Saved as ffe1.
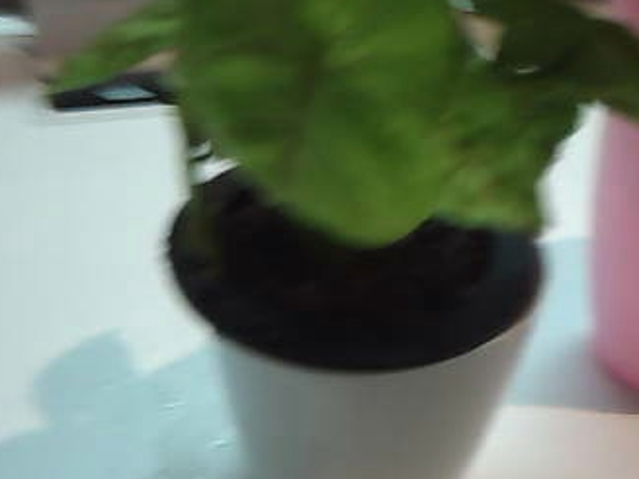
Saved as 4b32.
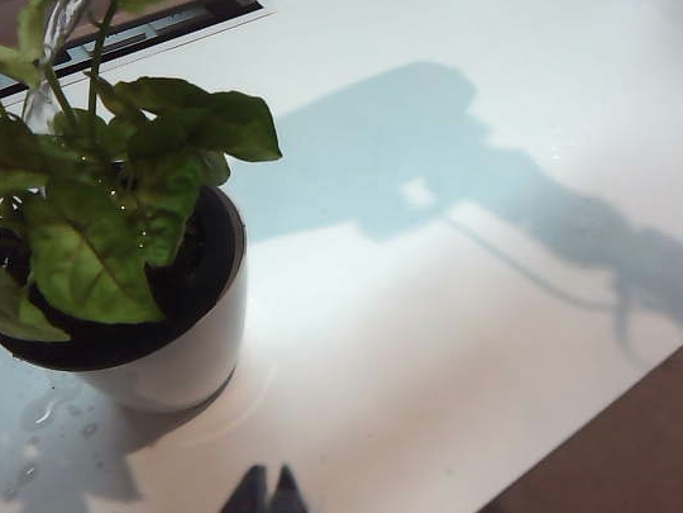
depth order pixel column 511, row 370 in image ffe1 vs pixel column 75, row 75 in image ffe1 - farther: pixel column 511, row 370 in image ffe1
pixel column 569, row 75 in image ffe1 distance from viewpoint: 265 mm
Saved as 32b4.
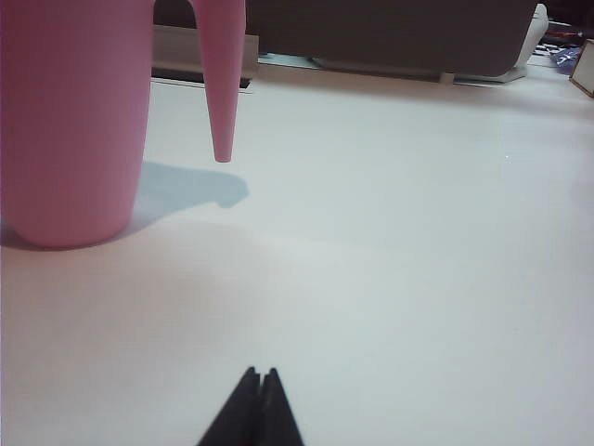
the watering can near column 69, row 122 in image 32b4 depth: 258 mm
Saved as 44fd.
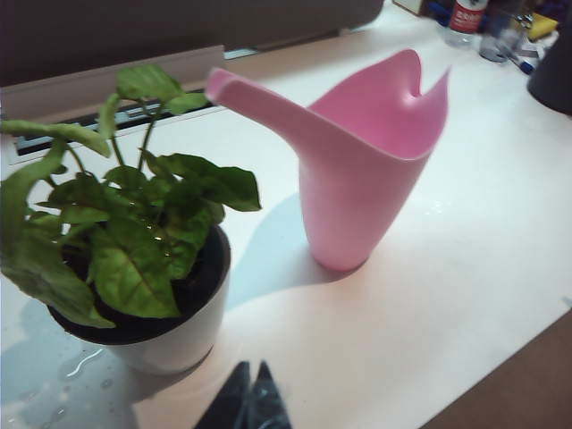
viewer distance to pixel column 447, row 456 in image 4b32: 374 mm
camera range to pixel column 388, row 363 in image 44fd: 415 mm
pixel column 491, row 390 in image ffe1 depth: 318 mm
